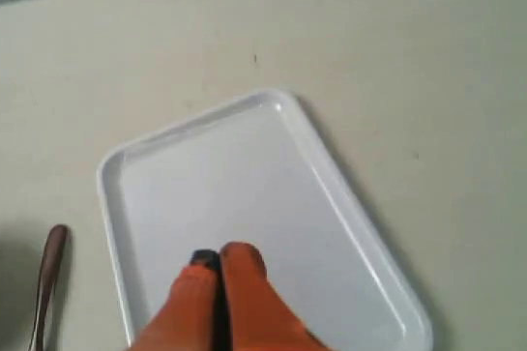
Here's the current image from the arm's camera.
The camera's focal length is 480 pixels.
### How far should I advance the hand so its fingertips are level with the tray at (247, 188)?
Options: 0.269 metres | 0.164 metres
0.269 metres

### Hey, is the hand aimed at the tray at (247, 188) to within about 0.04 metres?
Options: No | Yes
No

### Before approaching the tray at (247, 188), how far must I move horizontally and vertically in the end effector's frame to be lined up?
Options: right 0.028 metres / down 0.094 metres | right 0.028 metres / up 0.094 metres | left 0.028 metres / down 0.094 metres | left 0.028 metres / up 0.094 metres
right 0.028 metres / down 0.094 metres

